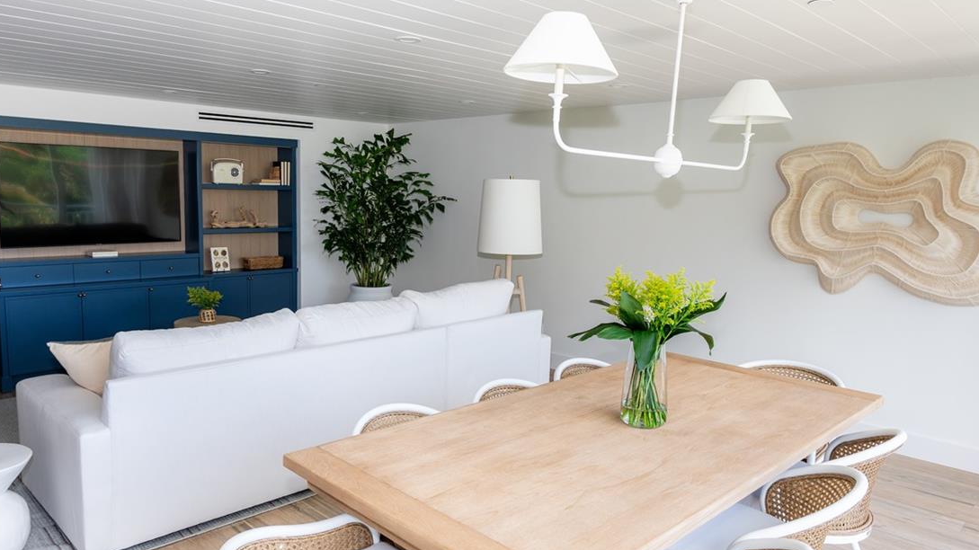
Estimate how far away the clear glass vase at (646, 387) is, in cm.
223.6
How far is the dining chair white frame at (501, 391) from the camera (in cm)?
282.9
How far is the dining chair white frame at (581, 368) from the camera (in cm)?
333.2
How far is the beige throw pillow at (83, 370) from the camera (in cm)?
308.4
